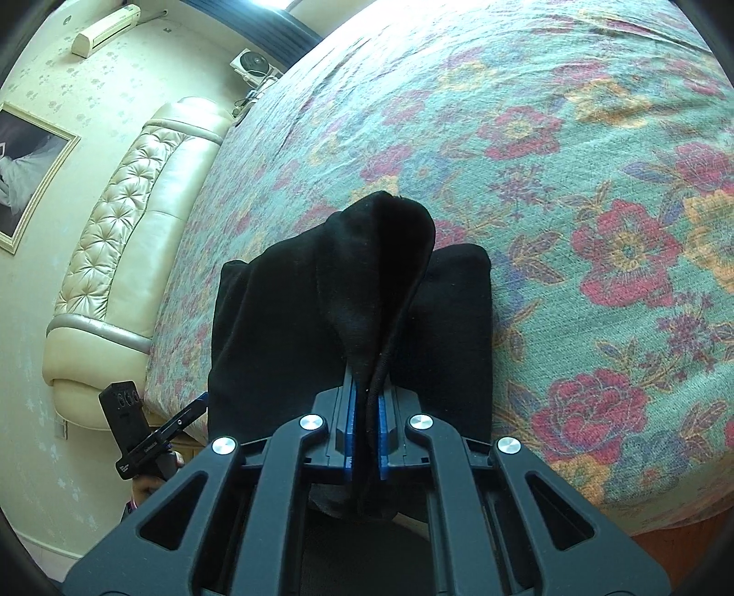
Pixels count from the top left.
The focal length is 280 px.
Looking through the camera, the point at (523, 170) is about 6.9 in away.
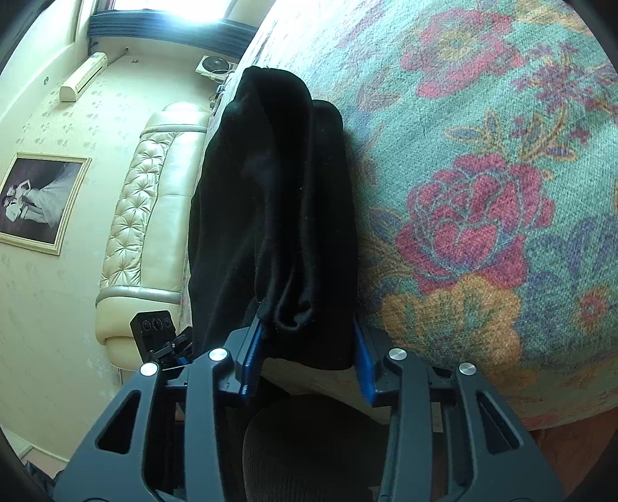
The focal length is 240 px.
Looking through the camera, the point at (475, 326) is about 2.8 in away.
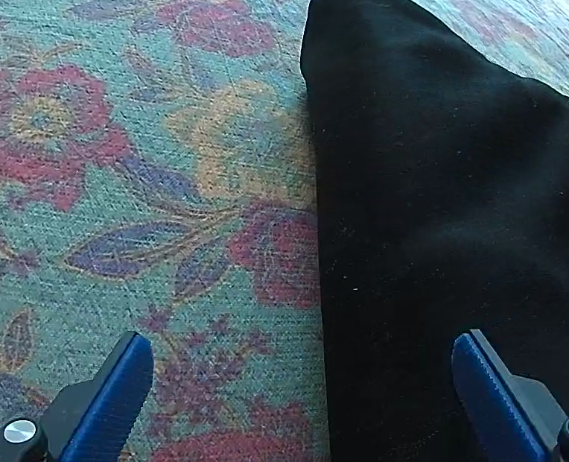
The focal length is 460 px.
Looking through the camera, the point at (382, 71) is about 7.0 in away.
